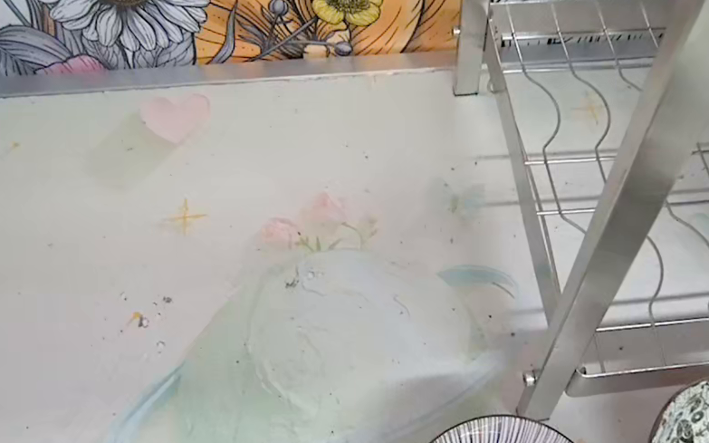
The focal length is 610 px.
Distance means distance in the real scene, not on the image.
> From pixel [580, 43], how far is pixel [304, 279]?
28.9 centimetres
> Which has more distance from the camera: pixel [304, 279] or pixel [541, 65]?
pixel [541, 65]
> What is the distance between the camera and pixel [333, 136]?
49.8 centimetres
> Quick one: depth of pixel [21, 247]?
46.1 centimetres
